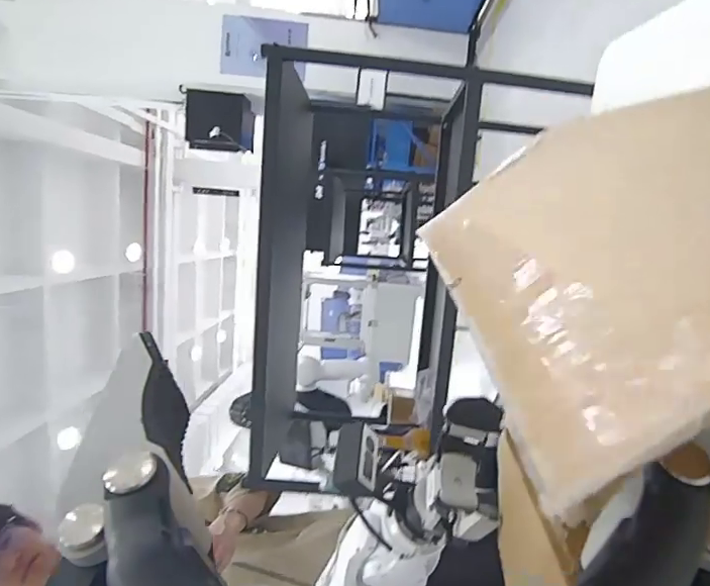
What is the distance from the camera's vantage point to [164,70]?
122.69 inches

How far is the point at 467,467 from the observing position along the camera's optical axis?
17.47 inches

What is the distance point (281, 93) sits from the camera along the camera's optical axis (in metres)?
0.795

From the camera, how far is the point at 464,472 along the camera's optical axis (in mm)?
441

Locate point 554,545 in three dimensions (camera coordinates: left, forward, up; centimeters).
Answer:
(-11.2, 26.7, -14.6)

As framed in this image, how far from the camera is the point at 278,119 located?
78.8 cm

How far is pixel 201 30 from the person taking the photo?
3.046 m

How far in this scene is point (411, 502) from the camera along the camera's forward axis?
18.51 inches

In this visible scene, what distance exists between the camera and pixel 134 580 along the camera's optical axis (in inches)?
2.69

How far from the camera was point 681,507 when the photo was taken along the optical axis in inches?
2.51
